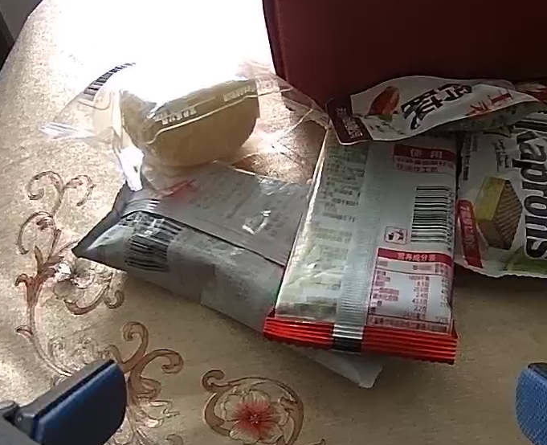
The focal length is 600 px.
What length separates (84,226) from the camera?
10.35 inches

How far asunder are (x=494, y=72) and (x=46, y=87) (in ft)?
0.799

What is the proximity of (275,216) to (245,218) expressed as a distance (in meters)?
0.012

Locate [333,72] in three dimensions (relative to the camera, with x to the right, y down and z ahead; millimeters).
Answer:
(26, -66, 258)

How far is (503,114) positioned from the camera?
0.245m

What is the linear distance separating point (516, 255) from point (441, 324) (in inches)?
2.07

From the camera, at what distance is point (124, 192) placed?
268mm

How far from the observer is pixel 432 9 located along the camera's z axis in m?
0.233

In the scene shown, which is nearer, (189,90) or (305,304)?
(305,304)

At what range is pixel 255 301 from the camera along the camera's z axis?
0.677 ft

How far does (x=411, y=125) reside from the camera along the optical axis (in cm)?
23.4

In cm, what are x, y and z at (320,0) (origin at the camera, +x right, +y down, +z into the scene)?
(1.8, -8.9, 22.6)

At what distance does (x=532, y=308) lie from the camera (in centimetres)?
21.0

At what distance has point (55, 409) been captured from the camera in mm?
104

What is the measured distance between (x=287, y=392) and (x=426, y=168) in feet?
0.338

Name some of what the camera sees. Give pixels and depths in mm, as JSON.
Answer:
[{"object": "red-edged wrapper", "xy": [373, 249], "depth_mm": 205}]

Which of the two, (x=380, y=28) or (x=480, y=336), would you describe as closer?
(x=480, y=336)

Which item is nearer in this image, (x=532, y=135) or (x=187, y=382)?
(x=187, y=382)
